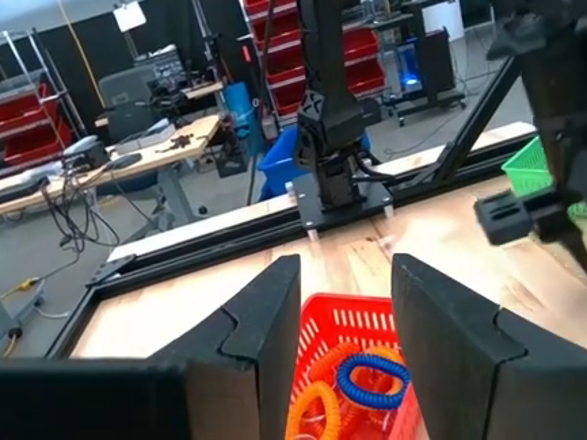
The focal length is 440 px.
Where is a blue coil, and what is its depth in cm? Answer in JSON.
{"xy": [373, 400], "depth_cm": 28.9}
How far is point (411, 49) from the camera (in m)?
3.527
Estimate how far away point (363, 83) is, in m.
3.639
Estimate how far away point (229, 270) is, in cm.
57.9
